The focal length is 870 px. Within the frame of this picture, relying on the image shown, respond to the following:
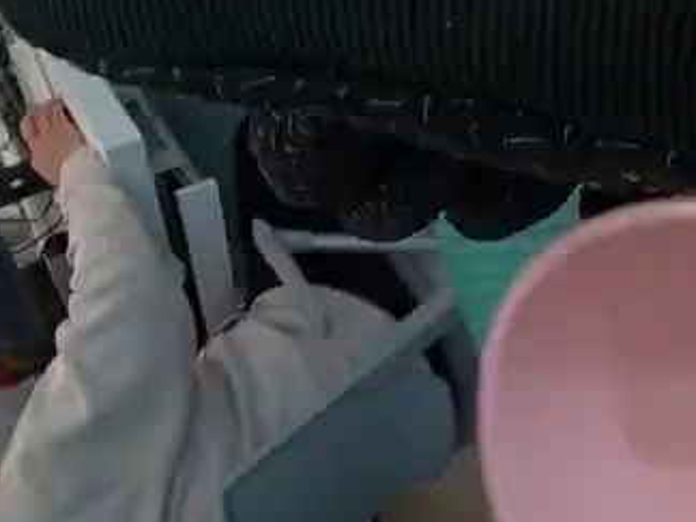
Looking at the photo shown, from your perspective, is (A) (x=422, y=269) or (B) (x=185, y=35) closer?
(B) (x=185, y=35)

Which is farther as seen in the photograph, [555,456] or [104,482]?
[104,482]

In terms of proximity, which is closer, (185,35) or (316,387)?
(185,35)

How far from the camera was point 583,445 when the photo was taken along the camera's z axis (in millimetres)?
157

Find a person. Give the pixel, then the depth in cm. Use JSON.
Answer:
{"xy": [95, 432], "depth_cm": 92.9}

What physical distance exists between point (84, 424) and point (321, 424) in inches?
11.01

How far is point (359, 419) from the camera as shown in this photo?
1.079 metres

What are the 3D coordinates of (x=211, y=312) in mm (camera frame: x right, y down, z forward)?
(-193, 75, 1240)

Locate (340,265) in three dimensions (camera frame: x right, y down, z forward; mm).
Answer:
(-10, 8, 1247)

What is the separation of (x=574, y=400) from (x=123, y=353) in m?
0.838

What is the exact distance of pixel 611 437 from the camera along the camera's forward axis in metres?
0.156

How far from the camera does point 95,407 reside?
925 millimetres

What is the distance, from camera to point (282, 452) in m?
1.028

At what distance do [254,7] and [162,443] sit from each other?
3.062 ft

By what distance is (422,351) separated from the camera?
44.17 inches

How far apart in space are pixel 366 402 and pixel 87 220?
0.398m

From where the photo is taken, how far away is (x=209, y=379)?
1.042m

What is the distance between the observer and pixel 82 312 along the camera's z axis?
94.2cm
